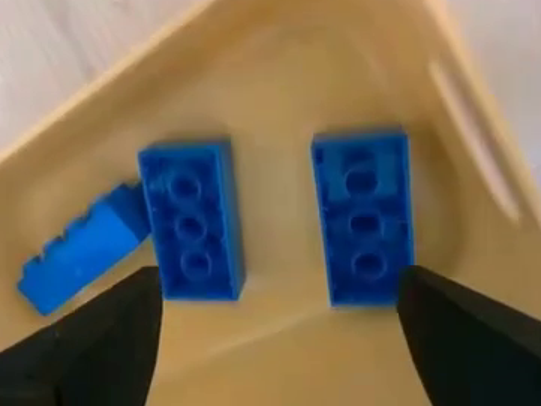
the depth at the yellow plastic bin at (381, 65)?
17.3 centimetres
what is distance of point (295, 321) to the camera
21.3 centimetres
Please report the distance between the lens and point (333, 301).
18.3 centimetres
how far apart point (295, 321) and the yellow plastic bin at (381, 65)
11.1 centimetres
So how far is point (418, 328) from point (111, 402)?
5.9 centimetres
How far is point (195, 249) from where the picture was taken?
18.7 centimetres
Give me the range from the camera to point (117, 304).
8.1 centimetres
